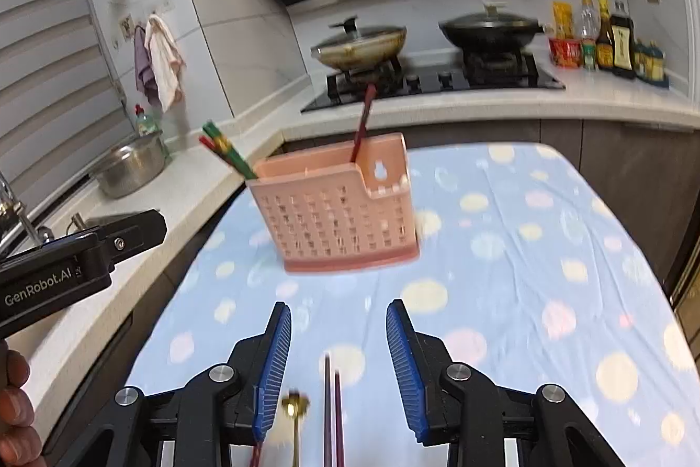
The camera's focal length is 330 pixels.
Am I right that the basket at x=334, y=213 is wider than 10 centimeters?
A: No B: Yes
B
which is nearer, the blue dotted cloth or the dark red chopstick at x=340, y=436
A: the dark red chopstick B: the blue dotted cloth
A
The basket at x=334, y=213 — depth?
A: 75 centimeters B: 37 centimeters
B
